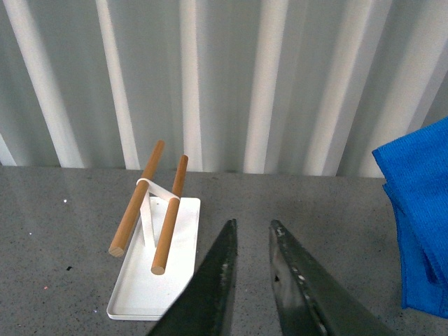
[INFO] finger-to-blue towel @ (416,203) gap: 0.23 m
